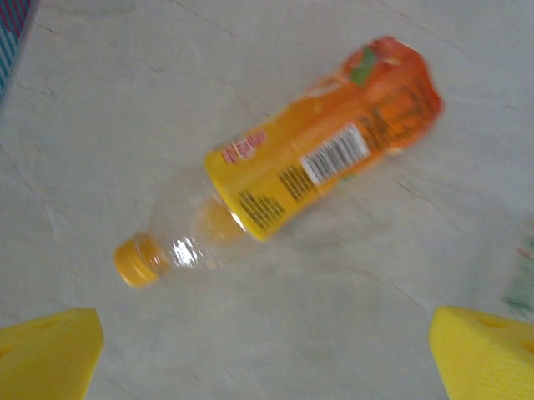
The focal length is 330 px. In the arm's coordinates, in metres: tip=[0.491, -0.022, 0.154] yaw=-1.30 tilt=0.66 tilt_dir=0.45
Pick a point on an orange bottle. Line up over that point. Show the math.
Orange bottle: at (284, 187)
Going straight down, the gripper lands at: (290, 290)
Gap right in the image ~ 0.001 m
Gap up in the image ~ 0.057 m
Image right, in the arm's axes = (cos(yaw), sin(yaw)) = (cos(-1.30), sin(-1.30)) = (0.267, -0.964)
Image up, in the arm's axes = (-sin(yaw), cos(yaw)) = (0.964, 0.267)
Move = gap right * image right + gap up * image up = 0.001 * (0.267, -0.964) + 0.057 * (0.964, 0.267) = (0.055, 0.014) m
New position = tip + move = (0.491, -0.022) + (0.055, 0.014) = (0.546, -0.008) m
Length of the move = sqrt(0.055**2 + 0.014**2) = 0.057 m
Lined up before moving (within 0.02 m)? 0.057 >= 0.02, so no
